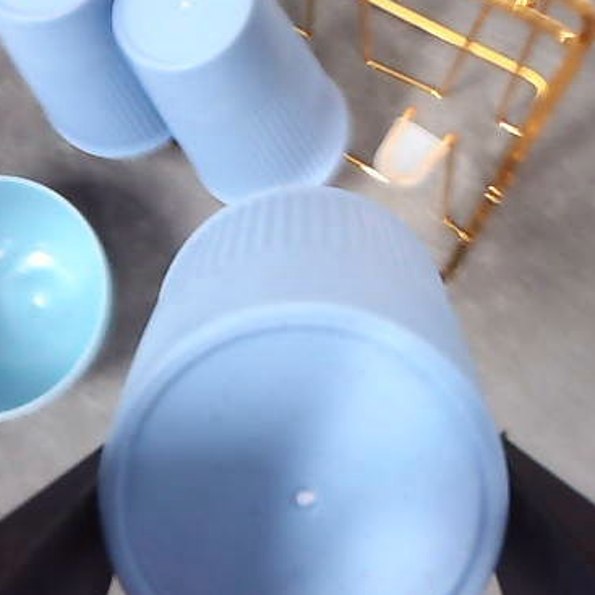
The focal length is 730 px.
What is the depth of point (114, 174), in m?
0.421
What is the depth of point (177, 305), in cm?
10.9
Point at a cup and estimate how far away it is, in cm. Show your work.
Location: (242, 89)
Edge pixels: (160, 114), (295, 32)
Span in the image = √((295 - 160)² + (114 - 32)²) = 158 px
Real span ≈ 6.5 cm
Depth = focal length · real span / span in the image = 730 · 6.5 / 158 = 30.0 cm
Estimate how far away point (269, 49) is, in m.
0.282
